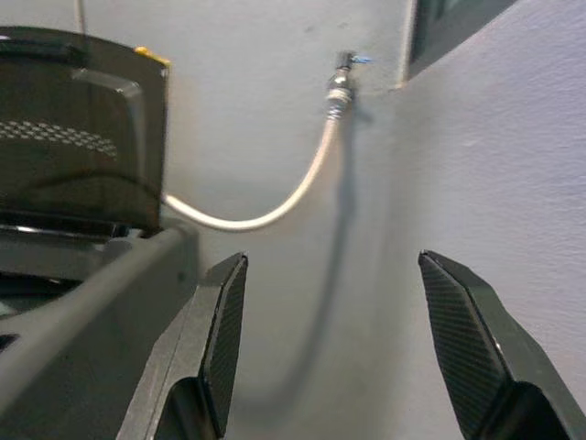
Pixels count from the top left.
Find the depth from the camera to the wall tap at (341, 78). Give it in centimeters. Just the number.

54.7

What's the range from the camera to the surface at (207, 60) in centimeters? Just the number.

61.5

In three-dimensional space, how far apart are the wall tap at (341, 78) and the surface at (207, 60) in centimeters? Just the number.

23.3

